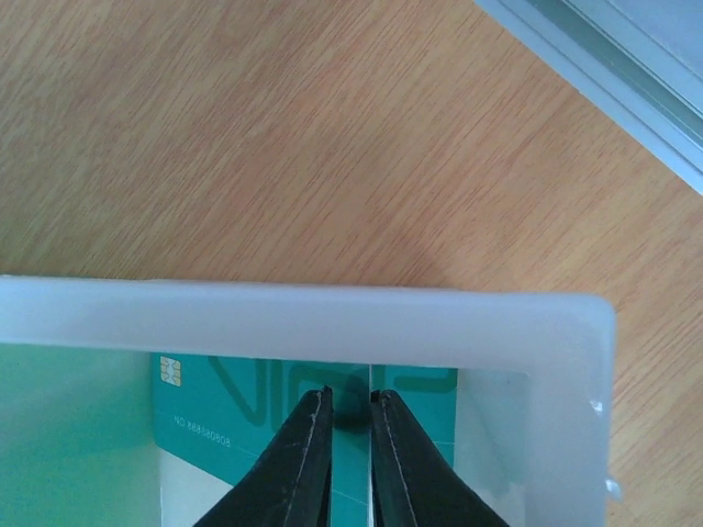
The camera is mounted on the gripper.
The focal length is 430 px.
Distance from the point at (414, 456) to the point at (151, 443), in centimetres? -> approximately 11.7 centimeters
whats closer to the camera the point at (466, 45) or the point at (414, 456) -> the point at (414, 456)
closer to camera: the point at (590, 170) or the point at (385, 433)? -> the point at (385, 433)
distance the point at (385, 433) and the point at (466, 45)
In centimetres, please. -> approximately 11.4 centimeters
